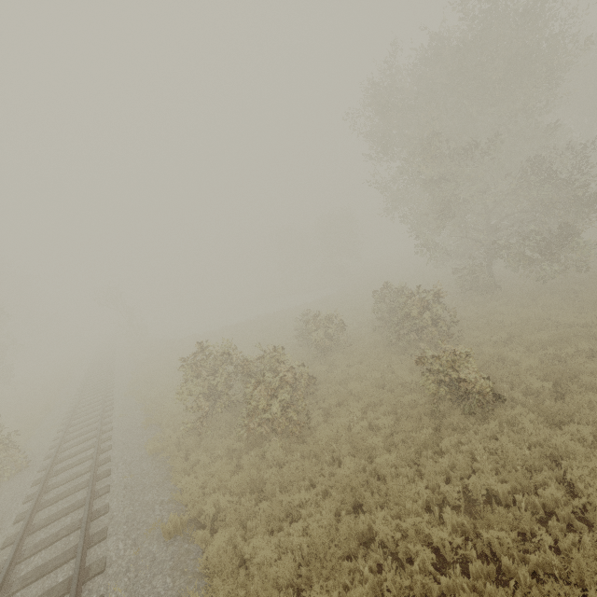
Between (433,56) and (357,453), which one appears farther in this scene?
(433,56)

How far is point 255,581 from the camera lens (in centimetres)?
561

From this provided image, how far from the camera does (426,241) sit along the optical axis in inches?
765

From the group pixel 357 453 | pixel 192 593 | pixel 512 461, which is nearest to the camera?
pixel 192 593

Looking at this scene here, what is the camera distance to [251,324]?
31859 mm

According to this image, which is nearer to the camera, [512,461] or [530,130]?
[512,461]

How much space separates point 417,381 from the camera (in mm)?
10984

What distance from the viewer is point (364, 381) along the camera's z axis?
40.7 ft

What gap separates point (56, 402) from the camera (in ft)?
70.4

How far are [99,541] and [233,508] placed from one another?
318cm

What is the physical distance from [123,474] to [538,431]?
1226 centimetres

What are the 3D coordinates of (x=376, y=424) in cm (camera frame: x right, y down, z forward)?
(252, 409, 966)

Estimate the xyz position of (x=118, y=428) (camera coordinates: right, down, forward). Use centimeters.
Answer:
(-812, 589, 1350)

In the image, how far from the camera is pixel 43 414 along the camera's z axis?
64.9 feet

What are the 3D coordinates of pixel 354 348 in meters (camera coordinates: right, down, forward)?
(2.90, 2.61, 15.59)

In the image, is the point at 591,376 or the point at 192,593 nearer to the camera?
the point at 192,593

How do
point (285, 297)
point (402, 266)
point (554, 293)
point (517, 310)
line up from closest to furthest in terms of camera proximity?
point (517, 310), point (554, 293), point (402, 266), point (285, 297)

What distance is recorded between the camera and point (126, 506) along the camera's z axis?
829 centimetres
